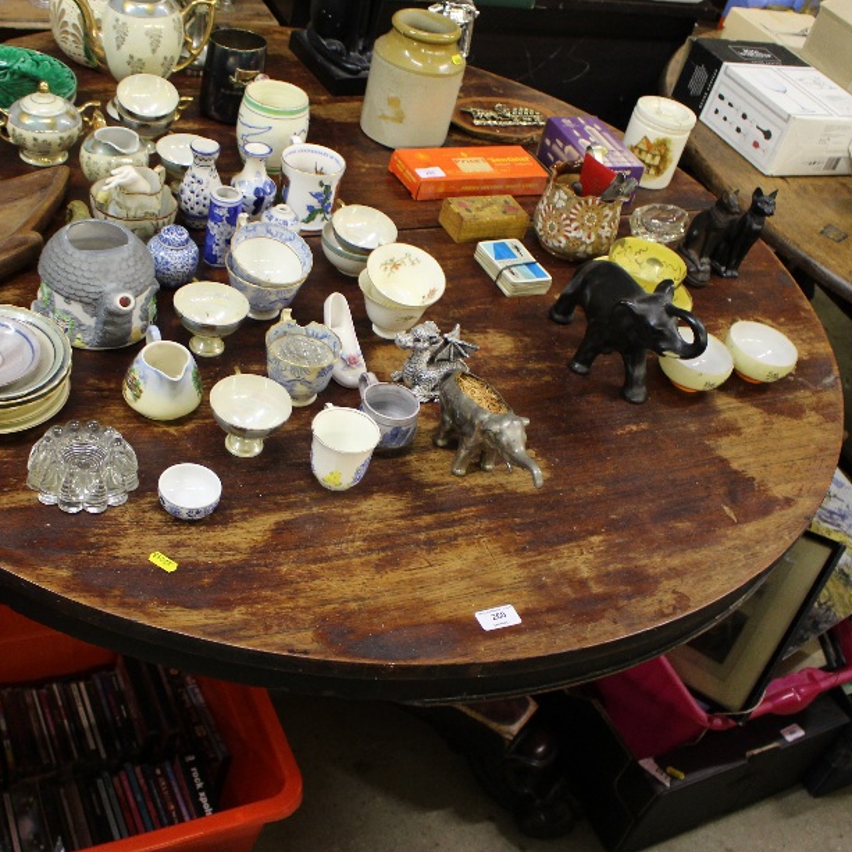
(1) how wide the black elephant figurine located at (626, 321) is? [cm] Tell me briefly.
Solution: It measures about 16 cm.
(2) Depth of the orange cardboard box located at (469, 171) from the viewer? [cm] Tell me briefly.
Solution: Roughly 187 cm.
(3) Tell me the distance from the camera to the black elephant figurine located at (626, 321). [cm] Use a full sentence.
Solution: The black elephant figurine located at (626, 321) sits about 157 cm away.
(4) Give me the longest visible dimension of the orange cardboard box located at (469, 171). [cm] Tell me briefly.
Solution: Best guess, 21 cm.
